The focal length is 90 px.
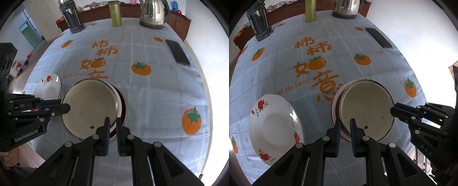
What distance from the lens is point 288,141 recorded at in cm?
16.3

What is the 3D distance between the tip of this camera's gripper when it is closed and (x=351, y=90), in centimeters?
5.4

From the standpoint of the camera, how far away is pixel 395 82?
0.274m

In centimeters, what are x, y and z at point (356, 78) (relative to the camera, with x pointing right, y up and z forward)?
(3.5, 5.6, 24.8)

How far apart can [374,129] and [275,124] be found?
23.2cm

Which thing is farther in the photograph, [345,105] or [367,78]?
[367,78]

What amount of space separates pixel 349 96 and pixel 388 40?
43.3cm

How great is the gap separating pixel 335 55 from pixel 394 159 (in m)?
0.293

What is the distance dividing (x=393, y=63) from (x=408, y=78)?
93 mm

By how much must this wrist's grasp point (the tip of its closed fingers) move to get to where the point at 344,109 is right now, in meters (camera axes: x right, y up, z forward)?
(0.000, 0.013, 0.037)

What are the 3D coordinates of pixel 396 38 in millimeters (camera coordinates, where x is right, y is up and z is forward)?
(985, 1145, 1173)

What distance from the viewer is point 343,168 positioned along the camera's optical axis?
17.2 cm

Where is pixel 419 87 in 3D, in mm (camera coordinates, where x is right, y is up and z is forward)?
(357, 56, 303)

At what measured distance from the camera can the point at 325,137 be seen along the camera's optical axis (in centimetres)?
8.2

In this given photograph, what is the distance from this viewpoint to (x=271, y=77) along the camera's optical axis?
20.6cm

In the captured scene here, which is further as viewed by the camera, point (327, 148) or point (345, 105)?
point (345, 105)

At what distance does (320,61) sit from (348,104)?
170 millimetres

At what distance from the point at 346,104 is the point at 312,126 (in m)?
0.100

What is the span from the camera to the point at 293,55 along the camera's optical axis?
0.241 meters

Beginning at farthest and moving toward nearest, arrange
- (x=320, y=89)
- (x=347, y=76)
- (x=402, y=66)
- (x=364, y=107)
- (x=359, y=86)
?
(x=402, y=66) > (x=347, y=76) > (x=320, y=89) > (x=364, y=107) > (x=359, y=86)

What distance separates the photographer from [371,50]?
11.88 inches

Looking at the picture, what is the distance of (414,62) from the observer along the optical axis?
1036mm

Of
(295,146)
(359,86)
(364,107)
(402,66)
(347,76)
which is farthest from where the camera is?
(402,66)

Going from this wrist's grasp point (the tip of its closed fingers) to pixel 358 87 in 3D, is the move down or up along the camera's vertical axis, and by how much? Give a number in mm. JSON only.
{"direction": "up", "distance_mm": 55}

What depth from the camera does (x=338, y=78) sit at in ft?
0.783

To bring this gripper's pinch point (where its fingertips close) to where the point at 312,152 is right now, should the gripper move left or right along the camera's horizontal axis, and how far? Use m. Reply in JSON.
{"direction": "left", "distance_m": 0.026}
